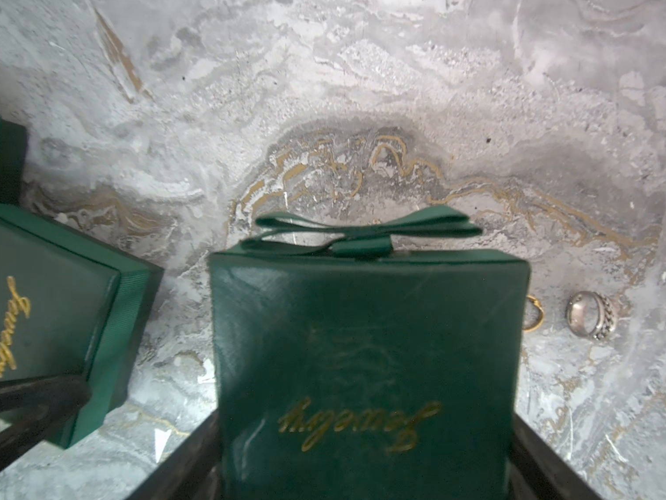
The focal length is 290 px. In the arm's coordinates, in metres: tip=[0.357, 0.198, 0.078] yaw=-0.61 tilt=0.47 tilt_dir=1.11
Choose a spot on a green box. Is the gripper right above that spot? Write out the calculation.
Green box: at (58, 296)
Where the gripper would land: (375, 350)
Gap right in the image ≈ -0.144 m
Gap up in the image ≈ 0.030 m
Image right, in the arm's axes = (cos(yaw), sin(yaw)) = (cos(-0.61), sin(-0.61)) = (0.820, -0.573)
Image up, in the arm's axes = (-sin(yaw), cos(yaw)) = (0.573, 0.820)
Move = gap right × image right + gap up × image up = -0.144 × (0.820, -0.573) + 0.030 × (0.573, 0.820) = (-0.101, 0.107) m
New position = tip + move = (0.357, 0.198) + (-0.101, 0.107) = (0.256, 0.305) m
Length of the move = √((-0.101)² + 0.107²) = 0.147 m
Lined up (within 0.02 m)? 0.147 ≥ 0.02, so no
